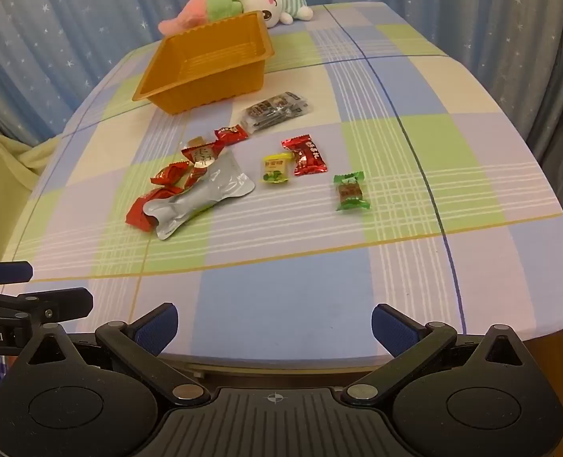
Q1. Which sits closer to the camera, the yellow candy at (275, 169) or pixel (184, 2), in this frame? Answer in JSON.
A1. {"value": "yellow candy at (275, 169)"}

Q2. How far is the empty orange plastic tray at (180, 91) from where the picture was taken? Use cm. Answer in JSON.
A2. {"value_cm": 38.2}

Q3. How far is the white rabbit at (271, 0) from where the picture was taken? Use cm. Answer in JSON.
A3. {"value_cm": 52.5}

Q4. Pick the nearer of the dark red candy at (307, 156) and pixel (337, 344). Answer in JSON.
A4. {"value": "pixel (337, 344)"}

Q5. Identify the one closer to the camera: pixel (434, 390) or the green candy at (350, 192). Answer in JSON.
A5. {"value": "pixel (434, 390)"}

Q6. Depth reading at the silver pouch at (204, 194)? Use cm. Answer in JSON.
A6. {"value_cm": 29.1}

